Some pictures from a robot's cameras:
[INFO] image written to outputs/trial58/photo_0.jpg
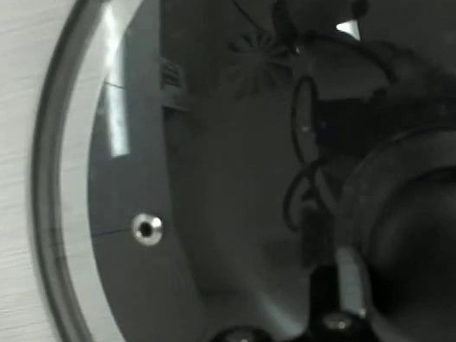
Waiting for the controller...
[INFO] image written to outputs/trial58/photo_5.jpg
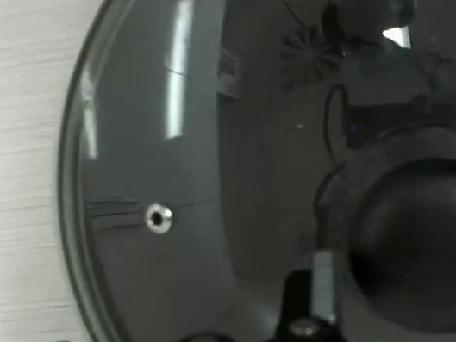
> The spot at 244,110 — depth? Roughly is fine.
Approximately 9in
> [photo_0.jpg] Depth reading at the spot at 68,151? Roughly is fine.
Approximately 9in
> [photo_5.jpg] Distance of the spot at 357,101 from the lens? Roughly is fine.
Approximately 8in
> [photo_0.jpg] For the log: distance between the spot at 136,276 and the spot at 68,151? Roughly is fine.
Approximately 2in
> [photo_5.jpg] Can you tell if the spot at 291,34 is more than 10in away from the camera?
Nope
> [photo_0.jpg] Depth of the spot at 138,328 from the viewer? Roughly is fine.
Approximately 9in
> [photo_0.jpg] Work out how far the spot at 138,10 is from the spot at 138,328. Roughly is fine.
Approximately 4in
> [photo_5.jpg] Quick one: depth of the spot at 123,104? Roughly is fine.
Approximately 9in
